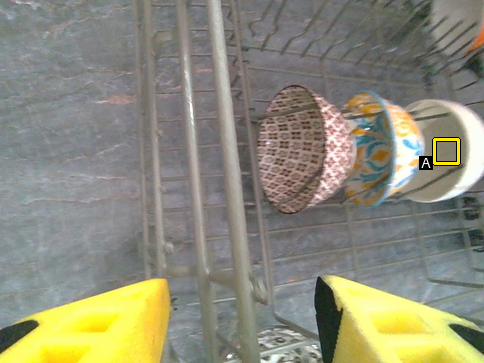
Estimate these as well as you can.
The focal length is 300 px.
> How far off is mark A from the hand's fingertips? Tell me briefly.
About 31.8 centimeters straight-line.
